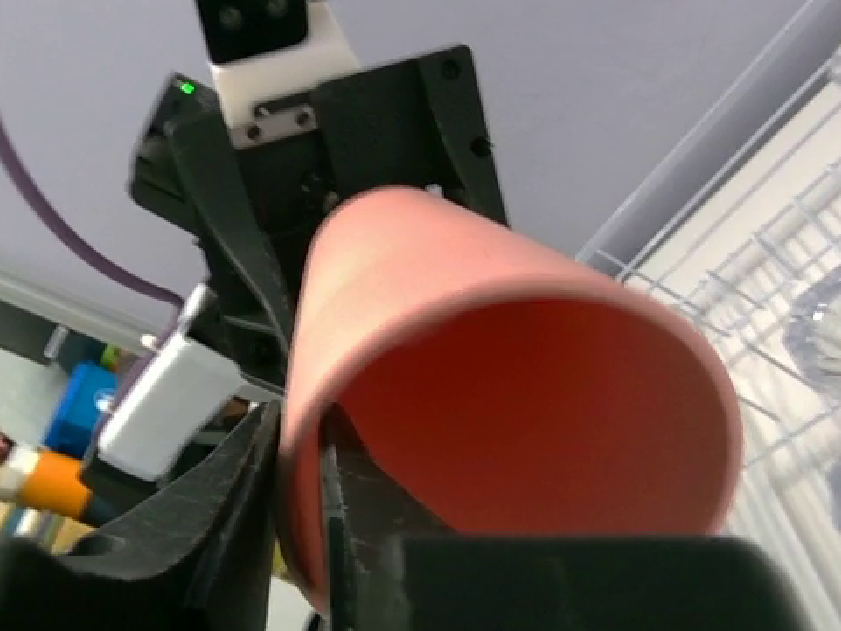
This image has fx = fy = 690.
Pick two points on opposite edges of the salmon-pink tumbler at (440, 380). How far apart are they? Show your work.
Actual size ≈ 7.0 cm
Endpoints: (285, 412), (695, 330)
Size in pixels = √((695 − 285)² + (412 − 330)²) = 418 px
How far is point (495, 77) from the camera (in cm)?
62.1
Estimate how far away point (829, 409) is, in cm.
43.6
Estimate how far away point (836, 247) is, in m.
0.466
